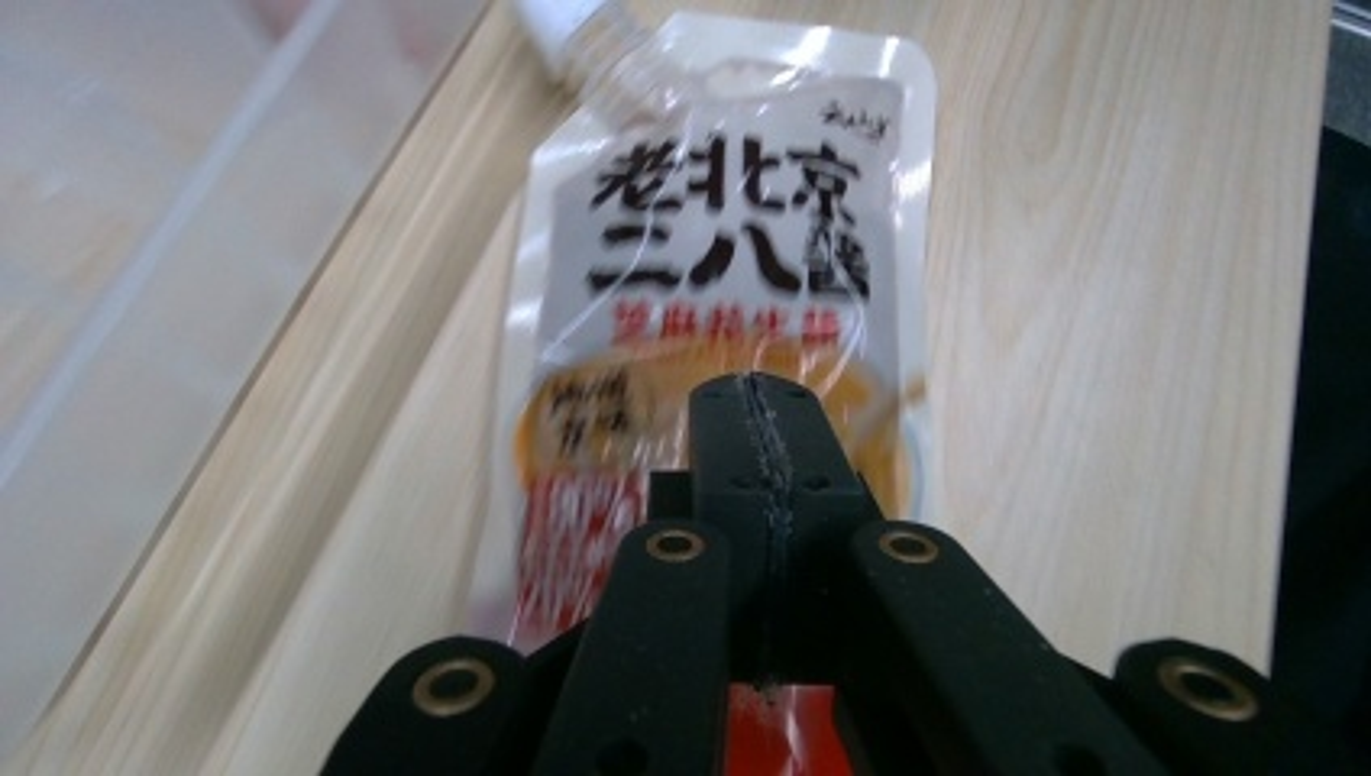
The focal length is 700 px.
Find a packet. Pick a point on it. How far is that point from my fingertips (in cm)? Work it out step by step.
Where the fingertips would meet: pixel (745, 435), depth ~ 11.4 cm
Packet: pixel (722, 237), depth ~ 14.4 cm
Forward = object depth - fingertip depth = 14.4 - 11.4 = 3.0 cm
Right of the fingertips ~ -0.2 cm
Down from the fingertips ~ -3.8 cm
Total distance = sqrt(forward**2 + right**2 + down**2) = sqrt(3.0**2 + (-0.2)**2 + (-3.8)**2) = 4.8 cm
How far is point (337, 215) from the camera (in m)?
0.149
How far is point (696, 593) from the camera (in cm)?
6.0
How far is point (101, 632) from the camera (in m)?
0.132
